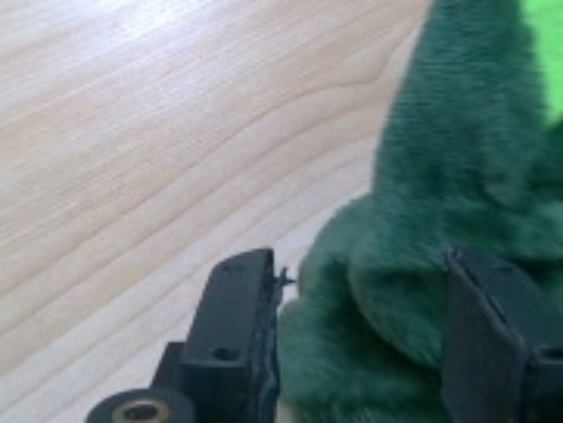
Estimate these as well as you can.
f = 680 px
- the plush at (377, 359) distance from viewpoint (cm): 13.9
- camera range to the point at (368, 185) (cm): 22.9
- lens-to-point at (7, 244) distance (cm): 20.5
